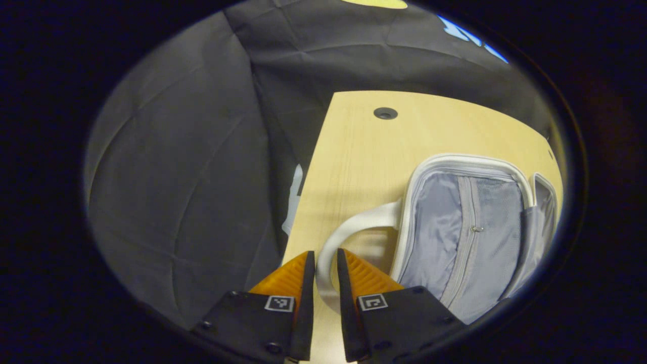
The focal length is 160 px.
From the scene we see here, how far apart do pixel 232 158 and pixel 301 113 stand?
1.608ft

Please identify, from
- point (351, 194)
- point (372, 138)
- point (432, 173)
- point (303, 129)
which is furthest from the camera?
point (303, 129)

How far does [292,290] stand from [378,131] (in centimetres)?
38.1

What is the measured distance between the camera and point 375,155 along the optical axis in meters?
0.311

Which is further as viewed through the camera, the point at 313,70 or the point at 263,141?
the point at 263,141

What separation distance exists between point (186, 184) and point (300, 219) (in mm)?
432

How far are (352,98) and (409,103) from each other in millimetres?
192

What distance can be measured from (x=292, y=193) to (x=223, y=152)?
0.731 meters

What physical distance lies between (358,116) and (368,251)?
37.9 centimetres

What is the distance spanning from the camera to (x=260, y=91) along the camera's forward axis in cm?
69.2

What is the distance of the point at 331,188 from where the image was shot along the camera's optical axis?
291mm

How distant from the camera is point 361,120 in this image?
1.273 feet

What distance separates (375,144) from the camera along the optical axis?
0.329 meters

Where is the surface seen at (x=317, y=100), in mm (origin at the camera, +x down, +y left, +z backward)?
(-504, 31, -742)

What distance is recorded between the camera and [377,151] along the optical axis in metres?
0.317

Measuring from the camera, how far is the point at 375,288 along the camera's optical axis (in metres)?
0.074

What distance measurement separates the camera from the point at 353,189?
279 mm

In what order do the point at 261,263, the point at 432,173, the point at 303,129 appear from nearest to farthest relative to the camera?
the point at 432,173, the point at 261,263, the point at 303,129

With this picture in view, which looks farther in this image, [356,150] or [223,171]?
[223,171]

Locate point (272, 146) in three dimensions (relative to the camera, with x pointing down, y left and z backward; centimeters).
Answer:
(-25.9, 30.2, -89.9)

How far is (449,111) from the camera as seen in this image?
34.4cm

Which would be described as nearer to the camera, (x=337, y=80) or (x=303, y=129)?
(x=337, y=80)

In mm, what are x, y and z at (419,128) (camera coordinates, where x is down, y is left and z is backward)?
(-161, -240, -329)
